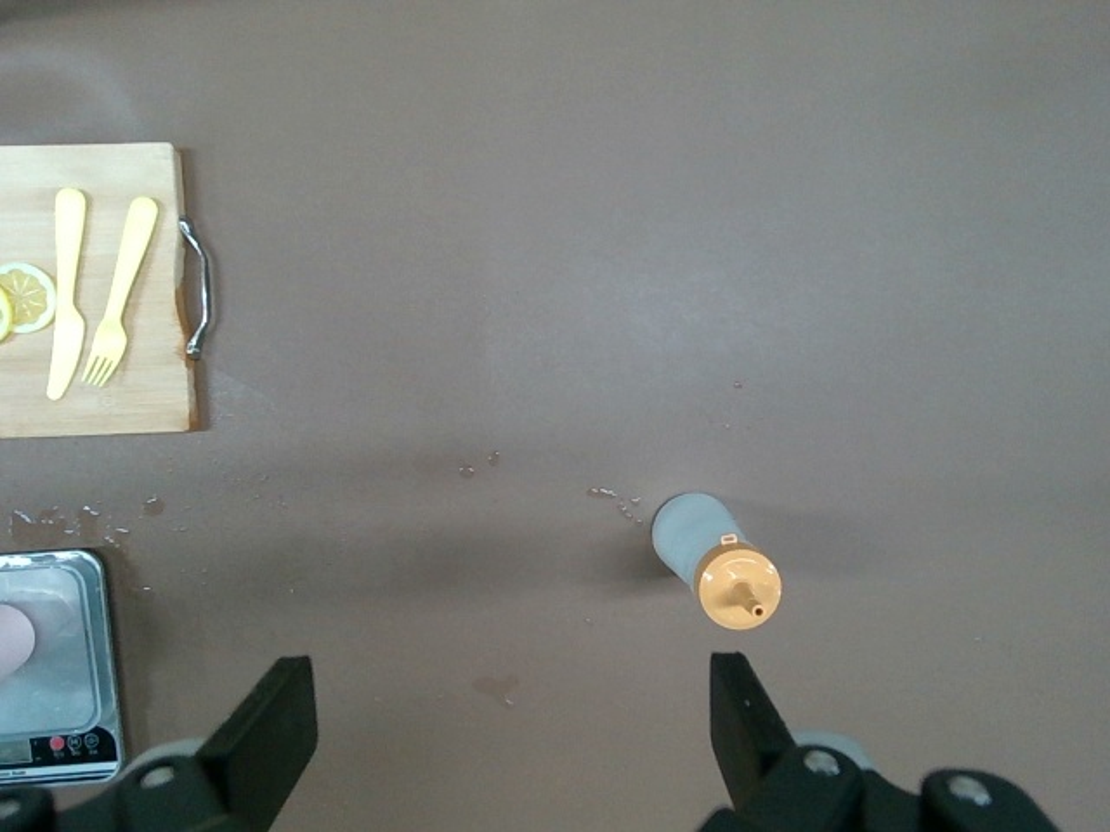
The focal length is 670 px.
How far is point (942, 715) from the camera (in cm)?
59.7
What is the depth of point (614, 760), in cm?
59.9
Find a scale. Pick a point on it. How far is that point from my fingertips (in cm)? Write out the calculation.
Where the fingertips would meet: pixel (514, 663), depth ≈ 16.4 cm
Scale: pixel (59, 702), depth ≈ 55.5 cm
Ahead = object depth - fingertip depth = 55.5 - 16.4 = 39.1 cm
Right of the fingertips ≈ -40.6 cm
Down from the fingertips ≈ 17.8 cm
Total distance = sqrt(ahead^2 + right^2 + down^2) = sqrt(39.1^2 + (-40.6)^2 + 17.8^2) = 59.1 cm
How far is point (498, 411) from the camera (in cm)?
57.8
